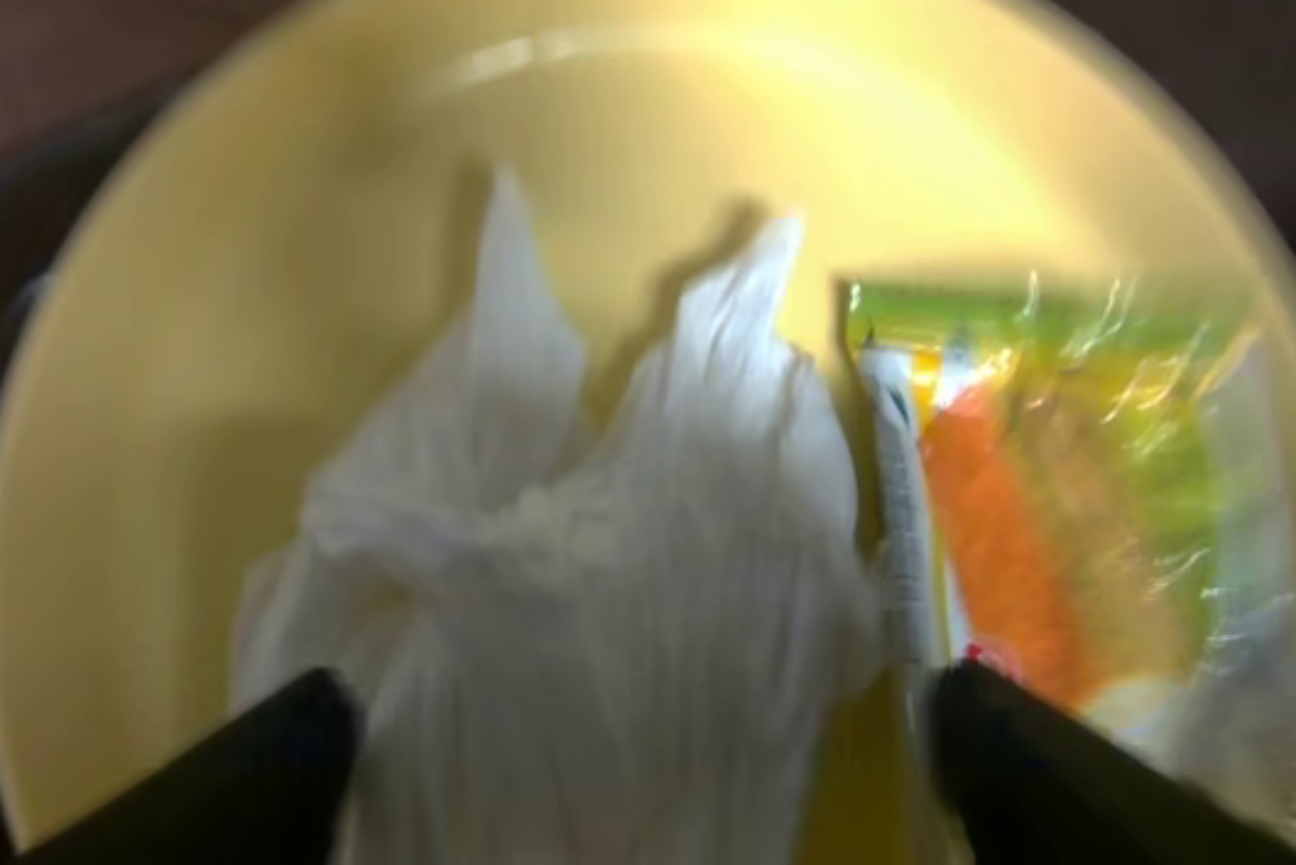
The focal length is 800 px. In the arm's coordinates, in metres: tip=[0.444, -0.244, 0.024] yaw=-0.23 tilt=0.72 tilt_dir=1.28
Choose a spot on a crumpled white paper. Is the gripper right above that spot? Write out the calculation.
Crumpled white paper: pixel (581, 572)
Going straight down, the gripper lands at: (626, 705)
Offset right in the picture ≈ -0.006 m
Offset up in the picture ≈ 0.016 m
Picture right, in the arm's axes = (cos(yaw), sin(yaw)) = (cos(-0.23), sin(-0.23)) = (0.974, -0.228)
Picture up, in the arm's axes = (-sin(yaw), cos(yaw)) = (0.228, 0.974)
Move = offset right × picture right + offset up × picture up = -0.006 × (0.974, -0.228) + 0.016 × (0.228, 0.974) = (-0.002, 0.017) m
New position = tip + move = (0.444, -0.244) + (-0.002, 0.017) = (0.442, -0.227) m
Distance to move = √((-0.002)² + 0.017²) = 0.017 m
Lined up (within 0.02 m)? 0.017 < 0.02, so yes
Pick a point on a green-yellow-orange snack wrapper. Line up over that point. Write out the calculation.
Green-yellow-orange snack wrapper: pixel (1047, 498)
Going straight down, the gripper lands at: (626, 705)
Offset right in the picture ≈ 0.063 m
Offset up in the picture ≈ 0.029 m
Picture right, in the arm's axes = (cos(yaw), sin(yaw)) = (cos(-0.23), sin(-0.23)) = (0.974, -0.228)
Picture up, in the arm's axes = (-sin(yaw), cos(yaw)) = (0.228, 0.974)
Move = offset right × picture right + offset up × picture up = 0.063 × (0.974, -0.228) + 0.029 × (0.228, 0.974) = (0.068, 0.014) m
New position = tip + move = (0.444, -0.244) + (0.068, 0.014) = (0.512, -0.230) m
Distance to move = √(0.068² + 0.014²) = 0.069 m
Lined up already (within 0.02 m)? 0.069 ≥ 0.02, so no
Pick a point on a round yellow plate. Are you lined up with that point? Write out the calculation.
Round yellow plate: pixel (214, 302)
Going straight down, the gripper lands at: (626, 705)
Offset right in the picture ≈ -0.062 m
Offset up in the picture ≈ 0.056 m
Picture right, in the arm's axes = (cos(yaw), sin(yaw)) = (cos(-0.23), sin(-0.23)) = (0.974, -0.228)
Picture up, in the arm's axes = (-sin(yaw), cos(yaw)) = (0.228, 0.974)
Move = offset right × picture right + offset up × picture up = -0.062 × (0.974, -0.228) + 0.056 × (0.228, 0.974) = (-0.048, 0.069) m
New position = tip + move = (0.444, -0.244) + (-0.048, 0.069) = (0.396, -0.175) m
Distance to move = √((-0.048)² + 0.069²) = 0.084 m
Lined up (within 0.02 m)? 0.084 ≥ 0.02, so no
